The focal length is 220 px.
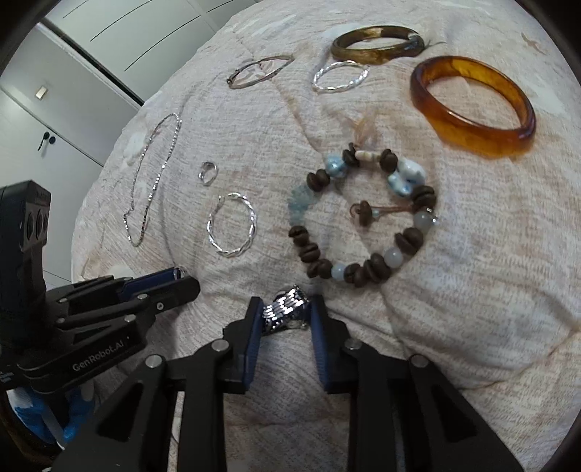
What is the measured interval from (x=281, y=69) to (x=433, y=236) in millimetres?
176

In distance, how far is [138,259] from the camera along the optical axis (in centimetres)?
16.0

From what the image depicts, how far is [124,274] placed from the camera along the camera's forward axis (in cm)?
16.2

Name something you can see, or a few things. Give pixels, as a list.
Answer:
- brown-and-blue beaded bracelet [363,214]
- shiny linked metal watch band [287,307]

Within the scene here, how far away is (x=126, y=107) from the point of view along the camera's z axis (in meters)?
0.665

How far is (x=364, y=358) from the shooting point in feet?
0.216

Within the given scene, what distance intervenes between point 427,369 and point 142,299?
0.146m

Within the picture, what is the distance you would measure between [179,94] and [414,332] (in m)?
0.357

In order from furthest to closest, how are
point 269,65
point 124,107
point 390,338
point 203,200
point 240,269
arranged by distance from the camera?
point 124,107, point 269,65, point 203,200, point 240,269, point 390,338

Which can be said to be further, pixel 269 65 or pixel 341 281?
pixel 269 65

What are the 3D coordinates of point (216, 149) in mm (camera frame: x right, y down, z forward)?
(-52, -70, 147)

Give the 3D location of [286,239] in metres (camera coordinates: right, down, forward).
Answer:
(0.000, -0.003, 0.104)

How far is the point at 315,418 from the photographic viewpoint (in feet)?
0.249

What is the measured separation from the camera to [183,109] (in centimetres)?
20.3

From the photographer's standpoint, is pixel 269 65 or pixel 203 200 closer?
pixel 203 200

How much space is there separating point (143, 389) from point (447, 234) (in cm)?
10.8

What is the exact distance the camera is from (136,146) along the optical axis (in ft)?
0.841

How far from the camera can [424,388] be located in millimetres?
49
